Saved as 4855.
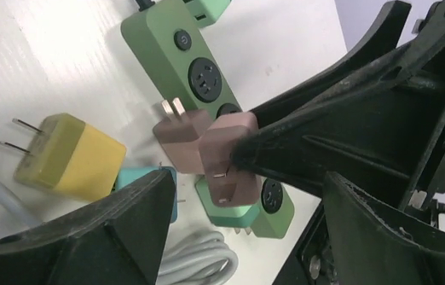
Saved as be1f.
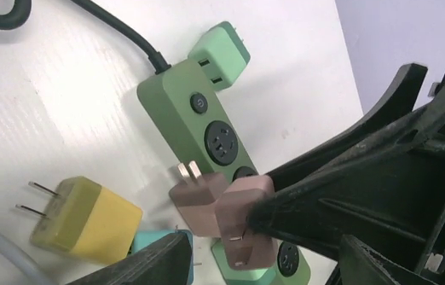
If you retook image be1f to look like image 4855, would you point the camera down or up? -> Down.
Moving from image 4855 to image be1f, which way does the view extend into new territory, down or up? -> Up.
